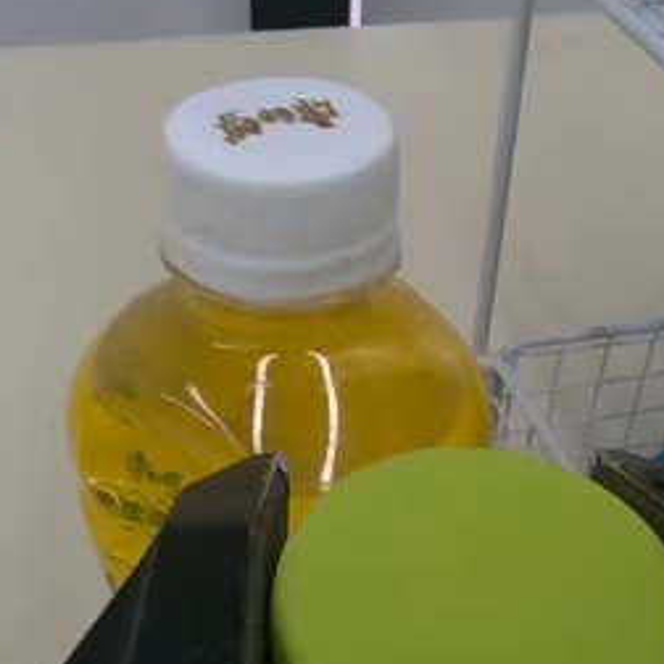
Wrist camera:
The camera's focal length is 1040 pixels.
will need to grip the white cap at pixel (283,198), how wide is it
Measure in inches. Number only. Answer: 1.1
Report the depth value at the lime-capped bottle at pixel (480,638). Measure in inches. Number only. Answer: 2.7
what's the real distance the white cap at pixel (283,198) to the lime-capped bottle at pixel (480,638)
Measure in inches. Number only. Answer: 2.5
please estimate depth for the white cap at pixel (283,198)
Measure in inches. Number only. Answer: 4.6
